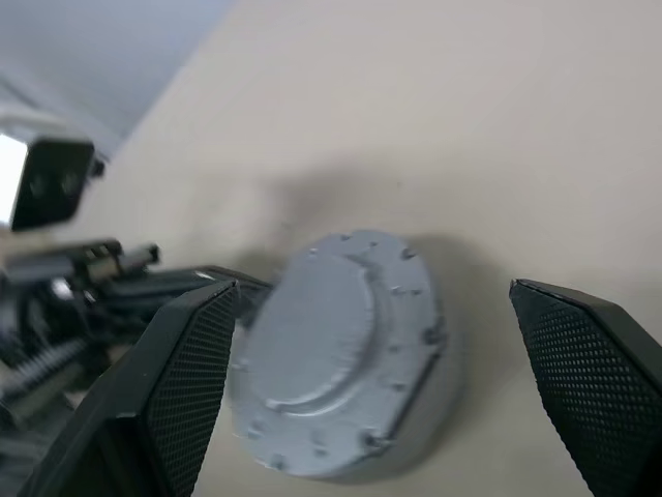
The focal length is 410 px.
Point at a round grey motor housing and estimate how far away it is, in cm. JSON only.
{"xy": [345, 378], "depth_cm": 11.7}
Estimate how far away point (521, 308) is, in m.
0.10
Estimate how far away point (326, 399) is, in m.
0.12
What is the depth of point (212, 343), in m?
0.08
